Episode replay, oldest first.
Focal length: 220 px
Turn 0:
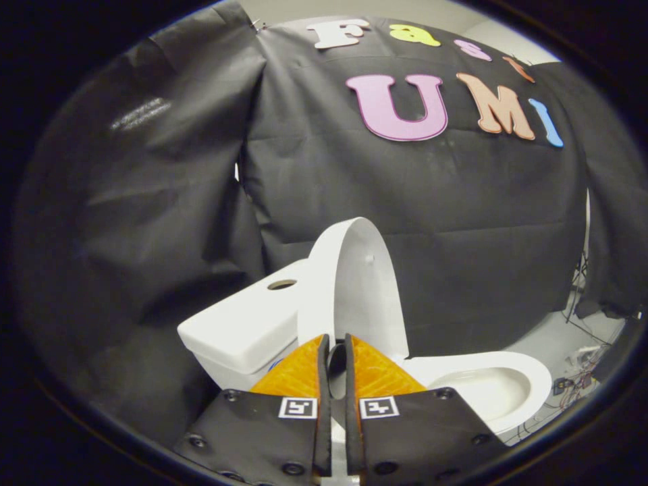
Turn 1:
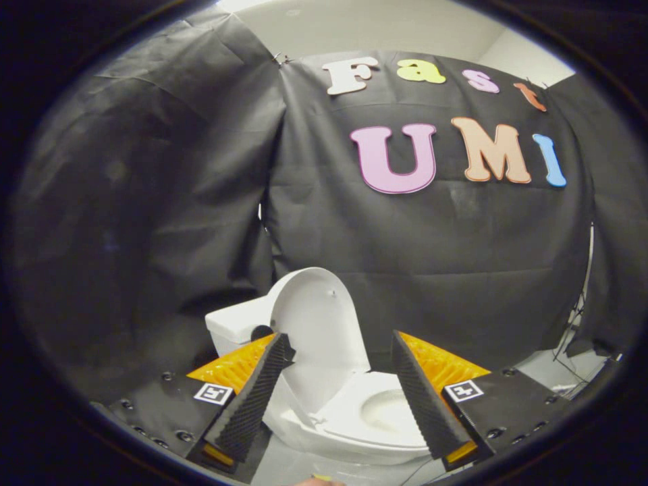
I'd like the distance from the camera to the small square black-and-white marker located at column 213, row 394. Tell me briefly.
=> It's 0.061 m away.
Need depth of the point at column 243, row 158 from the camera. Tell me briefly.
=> 0.654 m, roughly.
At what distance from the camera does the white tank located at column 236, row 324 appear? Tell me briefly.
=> I'd estimate 0.344 m.
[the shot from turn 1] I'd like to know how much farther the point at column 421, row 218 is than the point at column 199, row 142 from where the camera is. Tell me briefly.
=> The point at column 421, row 218 is 0.190 m farther back.
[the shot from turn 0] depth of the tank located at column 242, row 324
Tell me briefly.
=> Approximately 0.196 m.
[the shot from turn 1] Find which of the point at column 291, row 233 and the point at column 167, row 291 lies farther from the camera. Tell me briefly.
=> the point at column 291, row 233
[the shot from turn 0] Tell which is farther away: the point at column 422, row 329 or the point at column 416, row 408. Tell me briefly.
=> The point at column 422, row 329 is further away.
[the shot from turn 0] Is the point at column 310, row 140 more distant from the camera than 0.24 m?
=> yes
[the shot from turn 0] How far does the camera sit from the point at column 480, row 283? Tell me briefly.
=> 0.601 m.
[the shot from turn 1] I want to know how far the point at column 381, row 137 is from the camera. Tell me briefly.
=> Maybe 0.707 m.
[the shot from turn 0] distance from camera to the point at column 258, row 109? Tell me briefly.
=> It's roughly 0.580 m from the lens.
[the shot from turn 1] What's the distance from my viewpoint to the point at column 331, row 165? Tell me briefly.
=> Looks like 0.786 m.
